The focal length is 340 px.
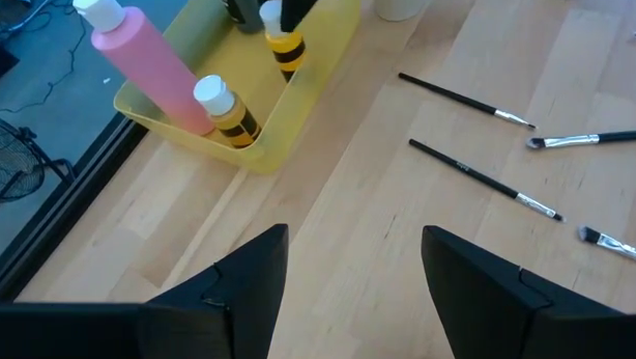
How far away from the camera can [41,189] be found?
5.094 ft

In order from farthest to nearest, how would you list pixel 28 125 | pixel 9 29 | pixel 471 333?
pixel 9 29 → pixel 28 125 → pixel 471 333

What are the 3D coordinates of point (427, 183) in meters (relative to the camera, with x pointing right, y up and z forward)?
(0.100, -0.003, 0.304)

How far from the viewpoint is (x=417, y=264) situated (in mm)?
276

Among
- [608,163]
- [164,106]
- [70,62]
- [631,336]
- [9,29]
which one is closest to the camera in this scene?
[631,336]

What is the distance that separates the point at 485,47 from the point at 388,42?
10.3 cm

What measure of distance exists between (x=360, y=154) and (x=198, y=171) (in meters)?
0.179

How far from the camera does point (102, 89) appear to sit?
184.1 cm

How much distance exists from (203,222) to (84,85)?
2.040m

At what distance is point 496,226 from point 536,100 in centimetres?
13.4

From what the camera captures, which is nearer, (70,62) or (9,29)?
(70,62)

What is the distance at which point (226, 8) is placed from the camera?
0.419 m

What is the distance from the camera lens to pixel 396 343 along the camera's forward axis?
0.837 feet

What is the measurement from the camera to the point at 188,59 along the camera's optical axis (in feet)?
1.388

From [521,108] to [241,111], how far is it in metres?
0.261

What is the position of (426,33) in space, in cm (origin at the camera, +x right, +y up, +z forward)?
(12.3, 16.5, 37.7)

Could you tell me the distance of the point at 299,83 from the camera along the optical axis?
12.60 inches

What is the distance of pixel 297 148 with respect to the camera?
35.2cm

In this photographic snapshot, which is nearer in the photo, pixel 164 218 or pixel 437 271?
pixel 437 271

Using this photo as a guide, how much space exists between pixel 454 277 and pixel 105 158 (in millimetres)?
417

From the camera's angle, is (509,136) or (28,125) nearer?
(509,136)

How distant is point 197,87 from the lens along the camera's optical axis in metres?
0.278

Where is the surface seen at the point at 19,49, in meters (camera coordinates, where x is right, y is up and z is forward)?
(-1.951, 0.849, 2.203)
